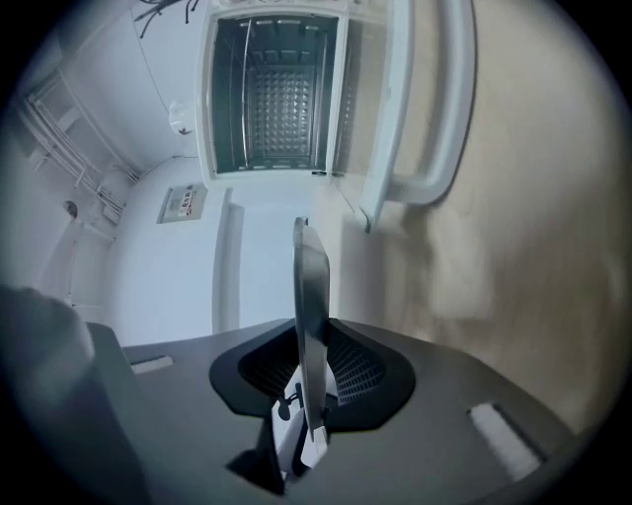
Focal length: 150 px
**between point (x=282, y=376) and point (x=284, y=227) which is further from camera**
I think point (x=284, y=227).

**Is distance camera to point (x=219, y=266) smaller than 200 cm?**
yes

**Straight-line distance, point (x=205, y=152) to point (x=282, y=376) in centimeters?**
About 32.9 cm.

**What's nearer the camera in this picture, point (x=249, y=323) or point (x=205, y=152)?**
Point (x=205, y=152) is closer.

